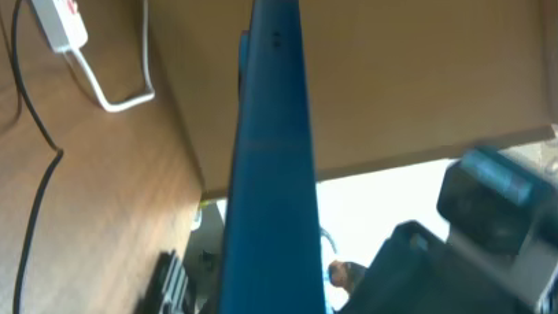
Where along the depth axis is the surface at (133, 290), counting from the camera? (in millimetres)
580 mm

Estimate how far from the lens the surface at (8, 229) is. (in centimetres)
38.6 cm

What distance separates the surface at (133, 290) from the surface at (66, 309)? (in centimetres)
14.4 cm

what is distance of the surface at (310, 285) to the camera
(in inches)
2.6 in

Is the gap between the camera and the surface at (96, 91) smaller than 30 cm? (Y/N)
N

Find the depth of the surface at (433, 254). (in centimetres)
23.6 cm

